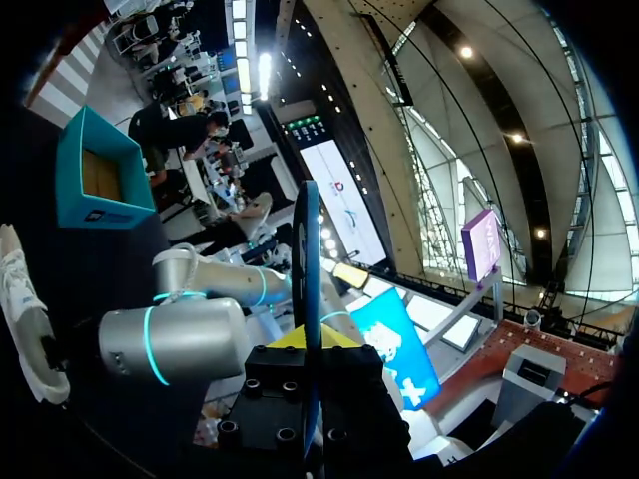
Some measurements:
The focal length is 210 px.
Input: Tell me the distance between pixel (253,174) and pixel (244,76). I need it in meters.
Output: 3.40 m
Input: Tell me the distance between pixel (459,169) and pixel (364,85). I need it in meters.
Output: 3.83 m
Input: Tell me the distance between pixel (388,215) and pixel (395,182). I need it in meters.
Output: 1.07 m
Input: What distance is pixel (459,169) from the camera at (meters)?
Output: 4.58 m
Input: What's the distance to pixel (388,215) from the camera position (meters)?
Output: 6.25 m
Input: Camera distance of pixel (395,182) (meters)?
Output: 6.08 m
Input: How far from the camera would you say pixel (364,85) is (meters)?
Output: 5.12 m
Input: What is the distance between the camera and pixel (253,174) (meters)?
Output: 6.34 m
